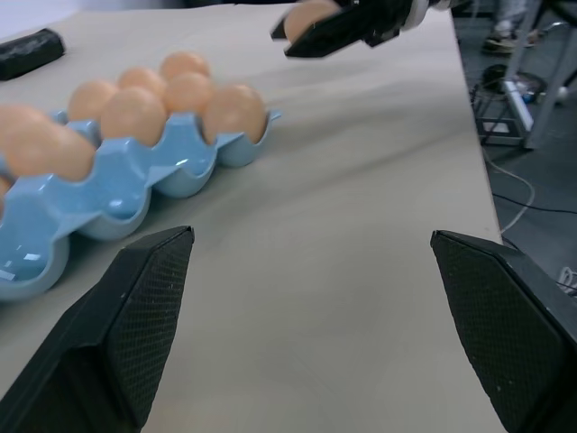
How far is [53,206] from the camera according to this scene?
0.18 m

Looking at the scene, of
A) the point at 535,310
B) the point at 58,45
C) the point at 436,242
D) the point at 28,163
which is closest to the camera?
the point at 535,310

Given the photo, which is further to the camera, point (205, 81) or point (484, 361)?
point (205, 81)

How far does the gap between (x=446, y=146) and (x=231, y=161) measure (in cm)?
15.8

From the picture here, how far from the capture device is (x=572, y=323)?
0.06m

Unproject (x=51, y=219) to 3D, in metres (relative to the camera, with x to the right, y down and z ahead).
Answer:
(-0.117, 0.001, 0.175)

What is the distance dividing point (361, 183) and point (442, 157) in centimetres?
6.7

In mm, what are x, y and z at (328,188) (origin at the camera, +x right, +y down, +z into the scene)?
(27, -20, 234)

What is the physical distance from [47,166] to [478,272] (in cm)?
20.9

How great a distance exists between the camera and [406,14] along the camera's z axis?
10.36 inches

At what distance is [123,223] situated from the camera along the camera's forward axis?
18.6 centimetres

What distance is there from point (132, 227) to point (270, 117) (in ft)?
0.39

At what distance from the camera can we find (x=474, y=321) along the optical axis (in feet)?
0.26

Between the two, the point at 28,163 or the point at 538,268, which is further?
the point at 28,163

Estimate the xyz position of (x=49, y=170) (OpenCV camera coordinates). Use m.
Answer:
(-0.129, -0.026, 0.191)

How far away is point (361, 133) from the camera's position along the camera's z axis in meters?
0.28

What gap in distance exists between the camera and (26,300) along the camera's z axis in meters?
0.18

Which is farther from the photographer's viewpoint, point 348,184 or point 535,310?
point 348,184

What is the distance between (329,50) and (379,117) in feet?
0.23

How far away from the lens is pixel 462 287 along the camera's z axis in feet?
0.28

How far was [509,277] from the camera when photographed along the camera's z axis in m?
0.07

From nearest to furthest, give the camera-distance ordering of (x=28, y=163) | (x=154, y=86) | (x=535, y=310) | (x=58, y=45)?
(x=535, y=310), (x=28, y=163), (x=154, y=86), (x=58, y=45)

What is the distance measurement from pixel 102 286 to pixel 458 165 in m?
0.24
